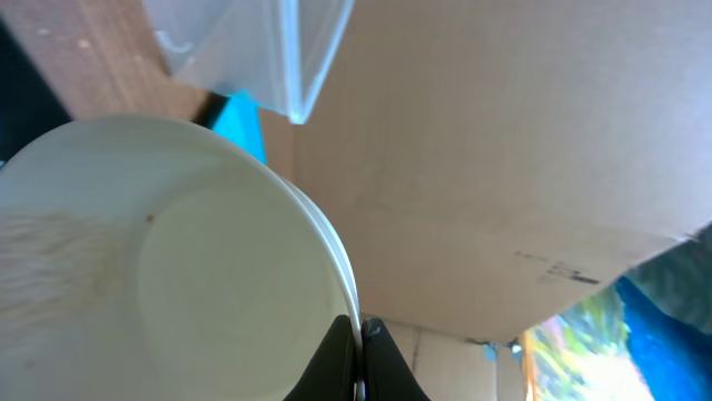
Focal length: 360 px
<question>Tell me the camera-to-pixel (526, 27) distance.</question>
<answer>44.9 cm</answer>
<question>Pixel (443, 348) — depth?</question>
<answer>126.4 cm</answer>
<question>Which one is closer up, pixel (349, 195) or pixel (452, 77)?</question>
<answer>pixel (452, 77)</answer>
